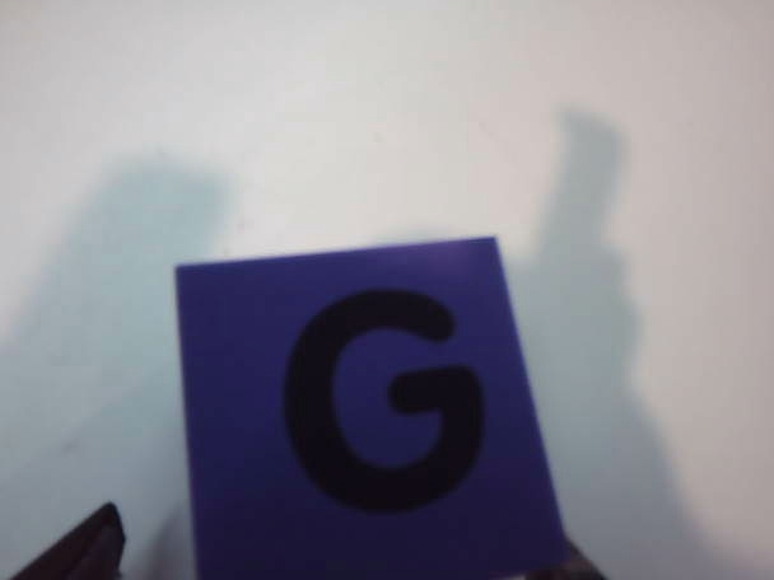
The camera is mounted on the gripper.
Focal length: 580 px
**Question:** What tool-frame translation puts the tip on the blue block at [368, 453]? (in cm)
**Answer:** right by 0.8cm / up by 2.1cm / back by 0.4cm

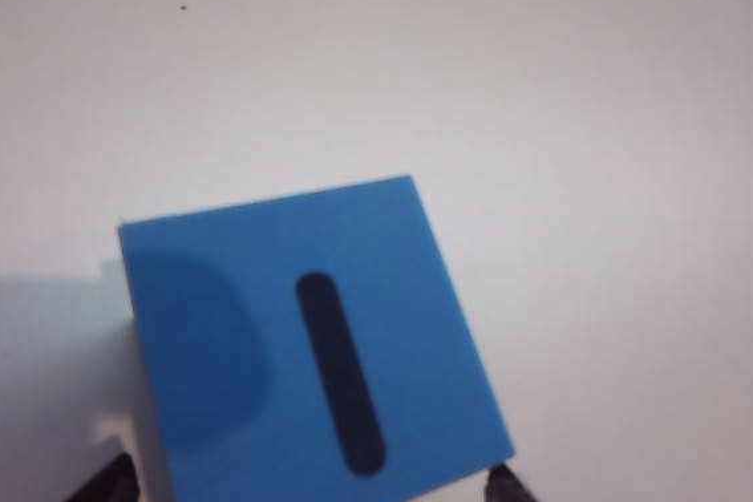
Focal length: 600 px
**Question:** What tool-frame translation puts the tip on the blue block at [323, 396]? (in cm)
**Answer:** right by 0.2cm / up by 1.5cm / forward by 0.3cm

